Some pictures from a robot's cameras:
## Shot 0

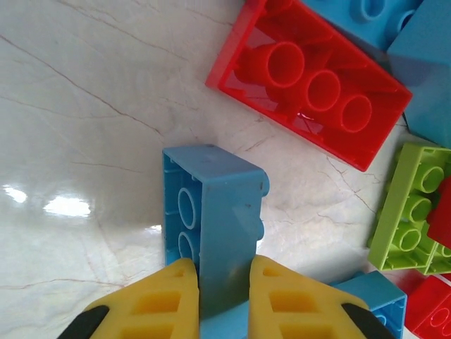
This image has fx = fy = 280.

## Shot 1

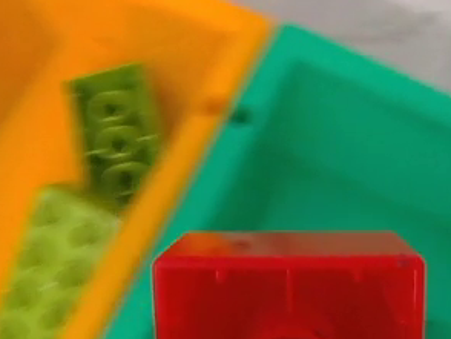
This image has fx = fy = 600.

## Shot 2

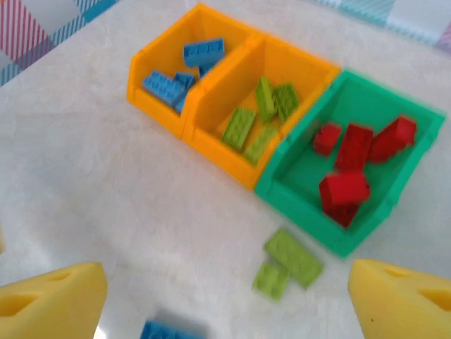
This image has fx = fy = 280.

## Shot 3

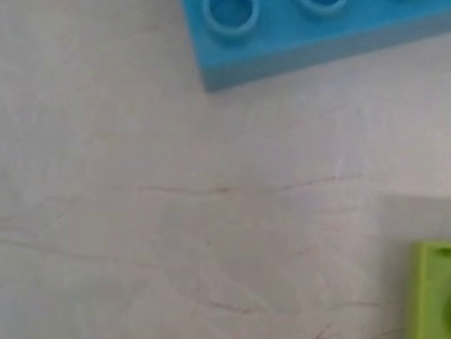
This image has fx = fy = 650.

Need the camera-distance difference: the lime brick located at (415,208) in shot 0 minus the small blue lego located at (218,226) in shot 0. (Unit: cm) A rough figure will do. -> 6
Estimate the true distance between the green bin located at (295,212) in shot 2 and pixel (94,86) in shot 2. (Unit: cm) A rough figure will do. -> 40
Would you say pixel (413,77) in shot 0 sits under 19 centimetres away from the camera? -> yes
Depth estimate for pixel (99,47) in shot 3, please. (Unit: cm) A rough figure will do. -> 13
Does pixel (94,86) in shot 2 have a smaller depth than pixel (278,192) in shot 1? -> no
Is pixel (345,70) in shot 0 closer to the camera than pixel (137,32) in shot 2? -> yes
